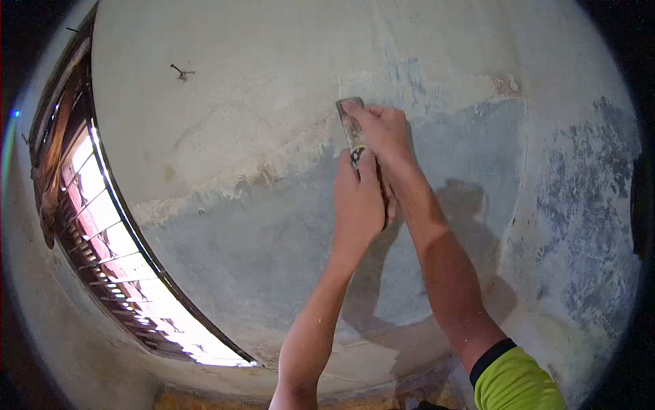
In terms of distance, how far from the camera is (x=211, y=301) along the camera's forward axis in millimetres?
462

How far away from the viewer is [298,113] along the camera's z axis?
29.2cm

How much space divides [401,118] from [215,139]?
0.284 meters

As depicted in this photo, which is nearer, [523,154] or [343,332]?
[523,154]

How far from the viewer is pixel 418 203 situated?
245mm

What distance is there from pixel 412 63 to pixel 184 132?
39.1 cm

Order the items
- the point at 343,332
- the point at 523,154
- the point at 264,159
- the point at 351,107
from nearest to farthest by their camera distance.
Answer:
the point at 351,107 → the point at 264,159 → the point at 523,154 → the point at 343,332

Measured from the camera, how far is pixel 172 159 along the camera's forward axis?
28.8 centimetres

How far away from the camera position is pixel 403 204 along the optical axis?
10.44 inches

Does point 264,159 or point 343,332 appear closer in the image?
point 264,159

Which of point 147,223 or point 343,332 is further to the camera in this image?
point 343,332

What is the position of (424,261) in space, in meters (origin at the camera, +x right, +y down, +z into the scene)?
(0.136, 0.078, 0.265)

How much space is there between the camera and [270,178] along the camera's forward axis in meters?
0.333

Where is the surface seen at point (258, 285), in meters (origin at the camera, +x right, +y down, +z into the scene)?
(-0.162, 0.184, 0.447)

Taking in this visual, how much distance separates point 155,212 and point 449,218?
0.655 m

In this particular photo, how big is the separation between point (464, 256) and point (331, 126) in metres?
0.267

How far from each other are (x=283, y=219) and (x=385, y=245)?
0.712ft

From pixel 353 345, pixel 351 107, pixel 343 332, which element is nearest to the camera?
pixel 351 107

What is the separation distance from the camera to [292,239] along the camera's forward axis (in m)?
0.398

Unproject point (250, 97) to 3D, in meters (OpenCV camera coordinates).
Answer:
(-0.116, -0.163, 0.268)

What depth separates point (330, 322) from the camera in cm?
24.0

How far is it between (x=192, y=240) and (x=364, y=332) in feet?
1.900

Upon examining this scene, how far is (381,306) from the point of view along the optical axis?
21.09 inches
